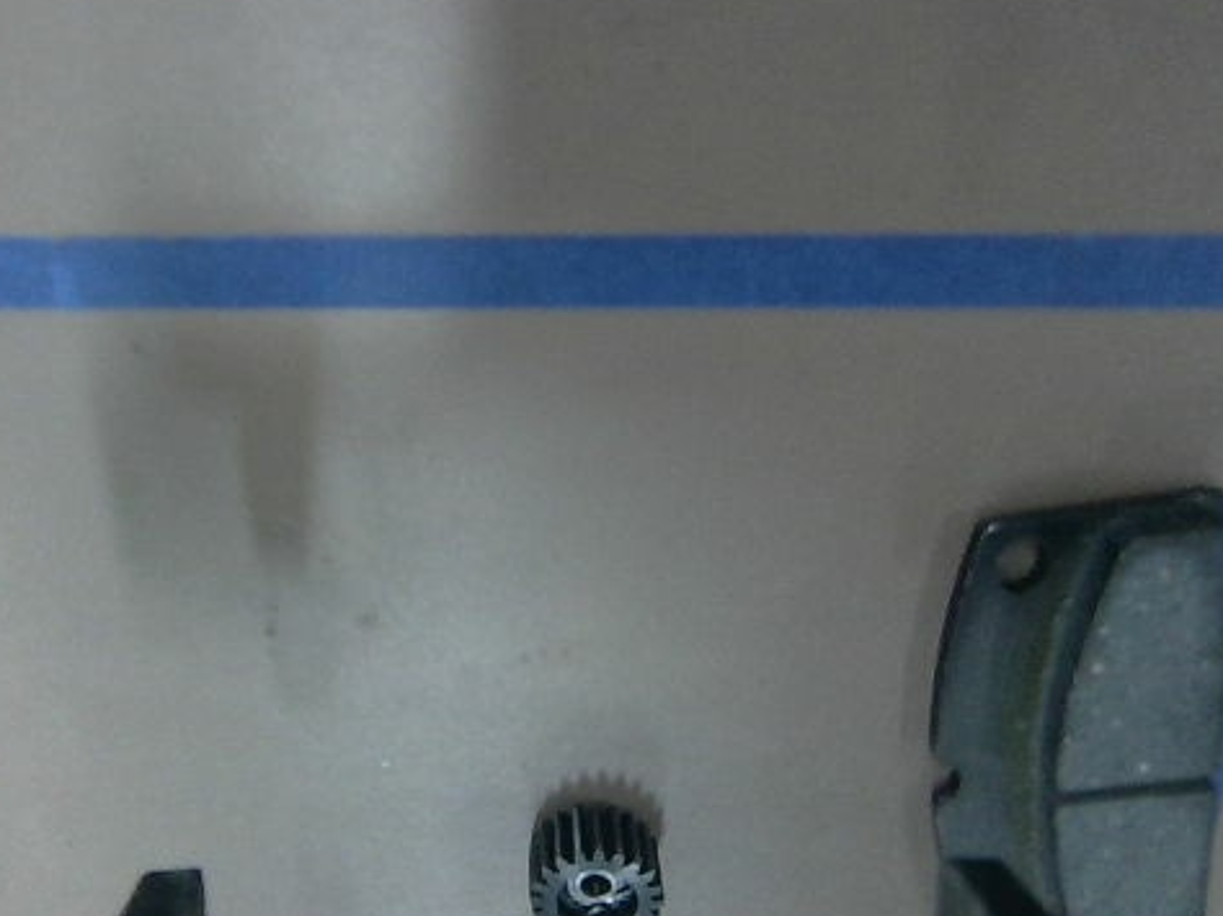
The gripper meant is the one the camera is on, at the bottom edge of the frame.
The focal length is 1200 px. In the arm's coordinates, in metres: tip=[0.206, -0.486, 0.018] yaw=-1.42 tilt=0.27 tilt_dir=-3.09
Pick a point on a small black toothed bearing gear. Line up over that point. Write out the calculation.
Small black toothed bearing gear: pixel (594, 857)
Going straight down, the gripper lands at: (555, 734)
Error right in the image ≈ 0.006 m
Error up in the image ≈ -0.017 m
Image right, in the arm's axes = (cos(yaw), sin(yaw)) = (cos(-1.42), sin(-1.42)) = (0.150, -0.989)
Image up, in the arm's axes = (-sin(yaw), cos(yaw)) = (0.989, 0.150)
Move = error right × image right + error up × image up = 0.006 × (0.150, -0.989) + (-0.017) × (0.989, 0.150) = (-0.016, -0.008) m
New position = tip + move = (0.206, -0.486) + (-0.016, -0.008) = (0.190, -0.494) m
Distance to move = √((-0.016)² + (-0.008)²) = 0.018 m
Lined up to begin with (within 0.02 m)? 0.018 < 0.02, so yes
